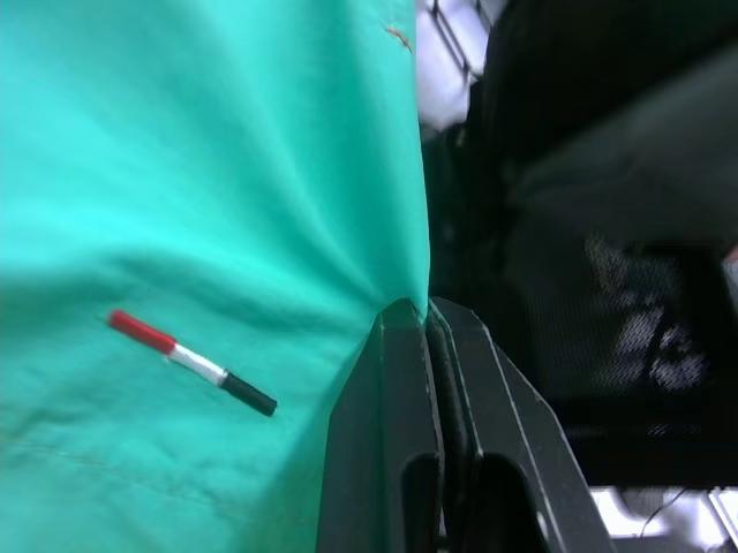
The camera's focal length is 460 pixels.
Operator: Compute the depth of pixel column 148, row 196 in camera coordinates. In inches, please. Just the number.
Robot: 3.6
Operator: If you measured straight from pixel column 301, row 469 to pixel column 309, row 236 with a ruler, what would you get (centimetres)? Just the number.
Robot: 4.8
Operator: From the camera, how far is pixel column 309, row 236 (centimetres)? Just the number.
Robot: 10.2
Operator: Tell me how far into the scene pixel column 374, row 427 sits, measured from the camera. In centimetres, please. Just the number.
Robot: 6.3
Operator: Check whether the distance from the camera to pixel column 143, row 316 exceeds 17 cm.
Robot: nope
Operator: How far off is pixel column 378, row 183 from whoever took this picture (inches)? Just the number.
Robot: 4.0
